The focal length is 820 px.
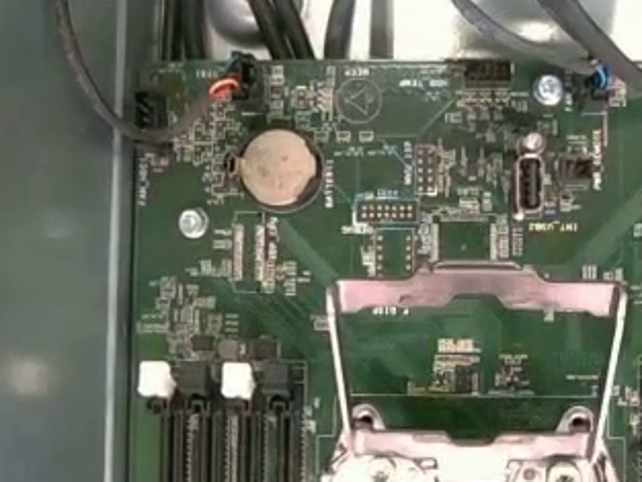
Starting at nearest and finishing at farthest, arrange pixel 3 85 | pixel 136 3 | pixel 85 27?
pixel 3 85, pixel 85 27, pixel 136 3

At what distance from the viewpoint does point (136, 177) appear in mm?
228

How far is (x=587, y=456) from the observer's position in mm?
197

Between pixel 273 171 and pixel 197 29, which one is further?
pixel 197 29

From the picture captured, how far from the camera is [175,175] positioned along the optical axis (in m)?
0.23

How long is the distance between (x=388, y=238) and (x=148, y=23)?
0.09 m

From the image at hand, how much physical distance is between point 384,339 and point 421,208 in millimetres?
36

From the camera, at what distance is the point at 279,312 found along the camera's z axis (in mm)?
219

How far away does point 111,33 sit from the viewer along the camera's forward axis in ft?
0.72

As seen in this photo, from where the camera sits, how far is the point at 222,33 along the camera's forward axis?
243 millimetres

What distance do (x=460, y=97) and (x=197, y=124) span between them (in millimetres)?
71

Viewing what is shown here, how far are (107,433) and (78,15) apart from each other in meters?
0.10

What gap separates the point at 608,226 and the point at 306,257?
8.0cm

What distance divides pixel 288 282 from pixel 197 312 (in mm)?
25

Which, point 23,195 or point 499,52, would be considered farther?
point 499,52

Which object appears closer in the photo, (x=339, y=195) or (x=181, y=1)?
(x=339, y=195)

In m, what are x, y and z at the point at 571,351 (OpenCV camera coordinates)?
(0.065, 0.029, 0.204)

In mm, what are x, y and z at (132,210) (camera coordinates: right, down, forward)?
(-50, -8, 228)

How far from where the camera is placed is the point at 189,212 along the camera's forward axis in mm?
222

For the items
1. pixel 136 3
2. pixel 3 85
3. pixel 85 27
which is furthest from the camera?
pixel 136 3

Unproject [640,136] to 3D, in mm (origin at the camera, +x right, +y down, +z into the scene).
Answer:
(84, -28, 205)

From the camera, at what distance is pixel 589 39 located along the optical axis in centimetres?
17.3

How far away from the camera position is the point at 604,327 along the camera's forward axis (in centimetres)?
20.3
